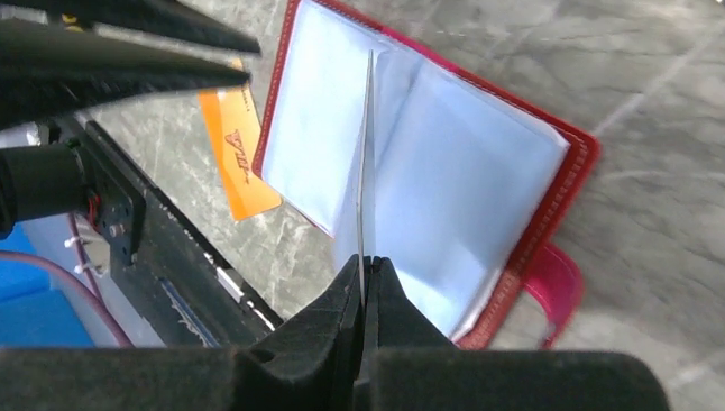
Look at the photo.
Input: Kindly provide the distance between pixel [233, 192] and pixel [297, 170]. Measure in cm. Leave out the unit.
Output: 8.0
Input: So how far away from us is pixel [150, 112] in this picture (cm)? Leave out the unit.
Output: 36.3
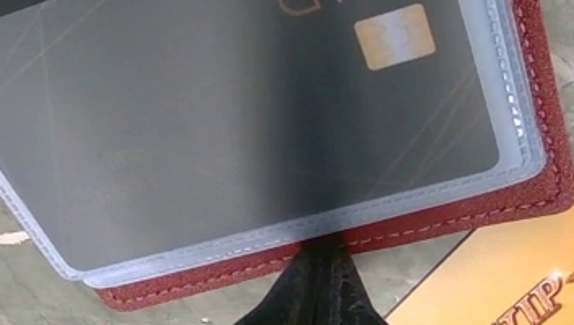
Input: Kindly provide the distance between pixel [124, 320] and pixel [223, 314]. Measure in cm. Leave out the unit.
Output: 2.4
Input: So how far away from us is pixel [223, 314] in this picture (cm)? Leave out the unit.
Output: 16.6
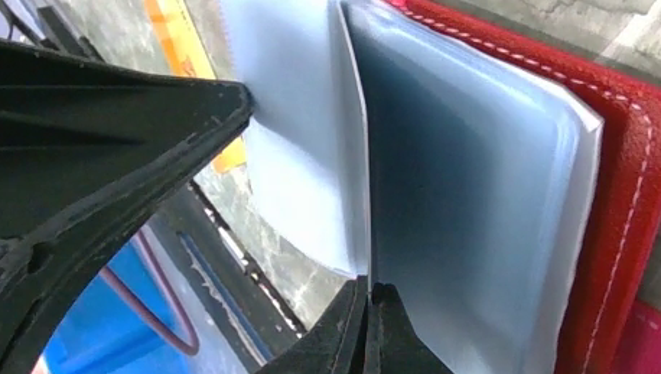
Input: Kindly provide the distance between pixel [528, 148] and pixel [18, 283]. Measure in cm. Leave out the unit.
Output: 11.2
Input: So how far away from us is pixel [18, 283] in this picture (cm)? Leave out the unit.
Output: 14.3
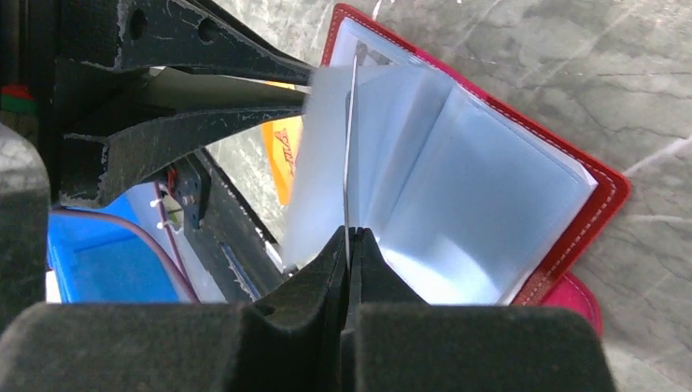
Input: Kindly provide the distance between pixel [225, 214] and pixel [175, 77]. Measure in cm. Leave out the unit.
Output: 23.0
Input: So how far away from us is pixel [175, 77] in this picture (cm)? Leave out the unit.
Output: 16.5
